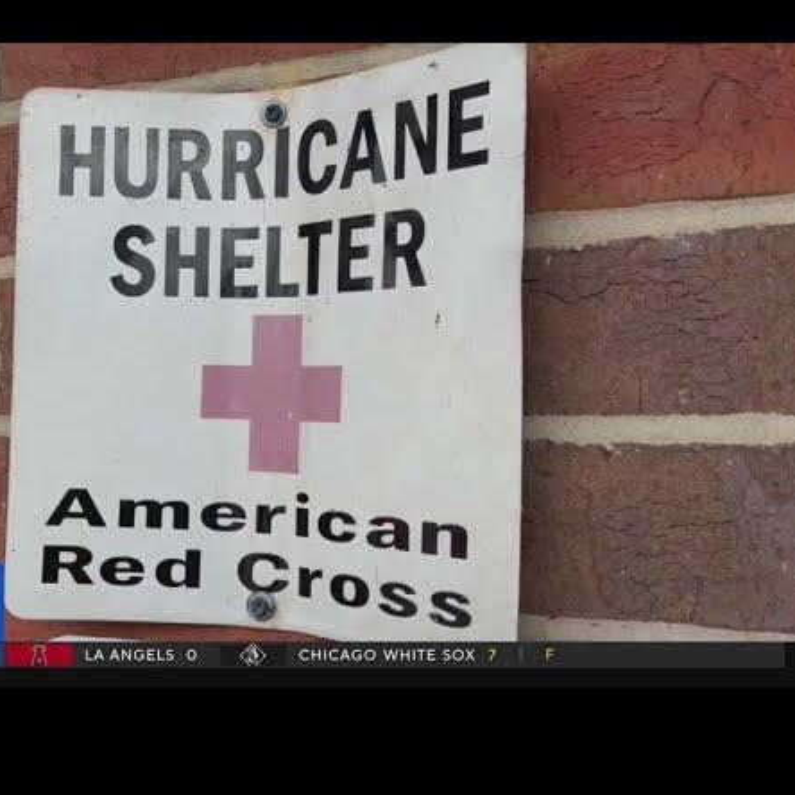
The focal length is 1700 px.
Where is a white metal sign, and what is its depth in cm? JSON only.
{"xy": [276, 351], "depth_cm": 84.6}
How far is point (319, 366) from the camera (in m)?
0.83
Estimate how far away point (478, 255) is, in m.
0.79
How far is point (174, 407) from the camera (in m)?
0.86
